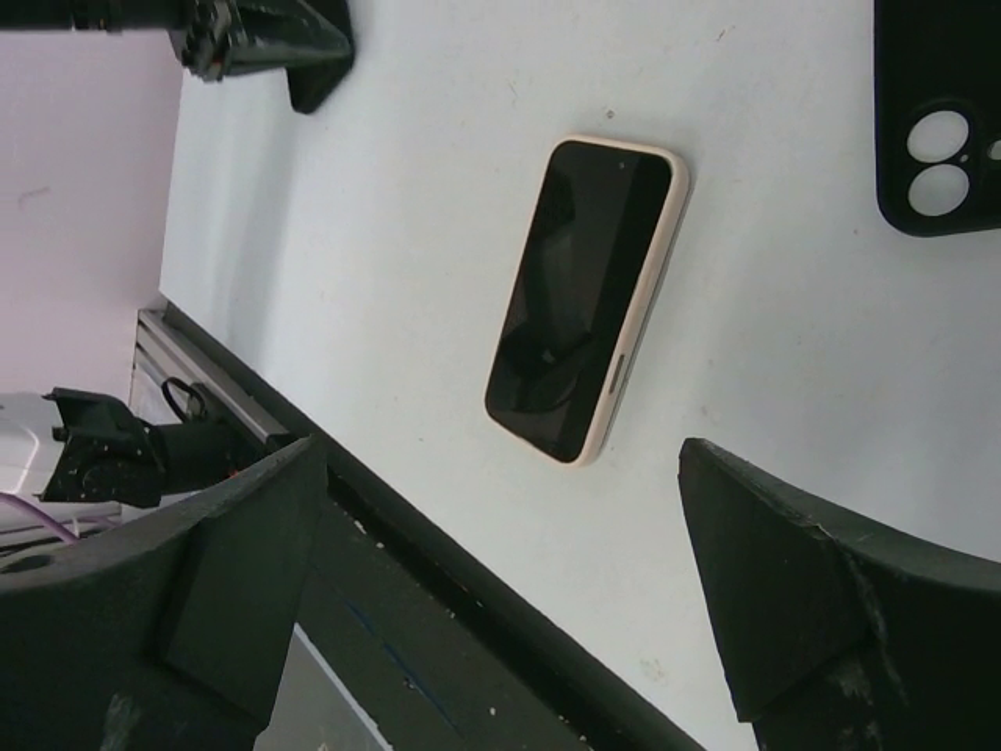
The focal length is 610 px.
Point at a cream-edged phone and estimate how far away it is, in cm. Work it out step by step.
Pixel: (587, 298)
Opposite edges: (539, 450), (627, 143)
Size in pixels = √((627 − 539)² + (450 − 143)²) = 319 px
Actual size ≈ 14.8 cm
Depth = focal length × actual size / size in pixels = 610 × 14.8 / 319 = 28.3 cm
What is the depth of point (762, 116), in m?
0.238
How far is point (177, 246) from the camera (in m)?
0.678
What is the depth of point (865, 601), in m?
0.072
